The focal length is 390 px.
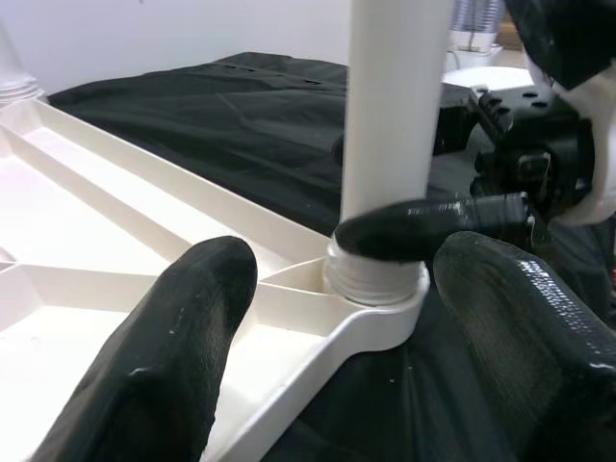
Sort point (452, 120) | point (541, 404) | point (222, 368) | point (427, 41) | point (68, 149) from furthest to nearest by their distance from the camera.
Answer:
point (68, 149) > point (452, 120) > point (427, 41) > point (222, 368) > point (541, 404)

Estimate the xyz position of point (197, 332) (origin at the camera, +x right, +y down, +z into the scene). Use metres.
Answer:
(-0.019, 0.017, 0.064)

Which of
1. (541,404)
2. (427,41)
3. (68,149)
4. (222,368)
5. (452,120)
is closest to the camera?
(541,404)

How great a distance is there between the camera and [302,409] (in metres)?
0.168

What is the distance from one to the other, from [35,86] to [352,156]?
0.441 m

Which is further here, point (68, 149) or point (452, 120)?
point (68, 149)

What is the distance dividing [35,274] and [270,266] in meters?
0.125

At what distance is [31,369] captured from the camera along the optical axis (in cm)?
17.7

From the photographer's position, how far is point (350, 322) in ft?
0.583

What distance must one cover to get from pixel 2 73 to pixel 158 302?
1.593 ft

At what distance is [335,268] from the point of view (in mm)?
189

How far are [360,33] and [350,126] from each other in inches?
1.43

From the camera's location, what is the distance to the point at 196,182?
0.951 ft

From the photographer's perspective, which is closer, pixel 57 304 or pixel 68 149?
pixel 57 304

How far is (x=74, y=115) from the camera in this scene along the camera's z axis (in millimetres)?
465

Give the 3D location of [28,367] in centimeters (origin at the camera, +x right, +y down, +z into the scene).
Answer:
(-12.9, 6.2, 17.7)

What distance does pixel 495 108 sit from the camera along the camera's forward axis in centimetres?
16.9

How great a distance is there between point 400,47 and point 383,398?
0.152 meters

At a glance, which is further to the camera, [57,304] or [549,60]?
[57,304]

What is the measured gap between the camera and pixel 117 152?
1.175ft

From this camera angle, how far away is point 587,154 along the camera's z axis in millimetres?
159

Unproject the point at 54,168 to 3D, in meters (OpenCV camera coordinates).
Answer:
(-0.223, -0.055, 0.337)

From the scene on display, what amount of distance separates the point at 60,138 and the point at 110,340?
0.453 m
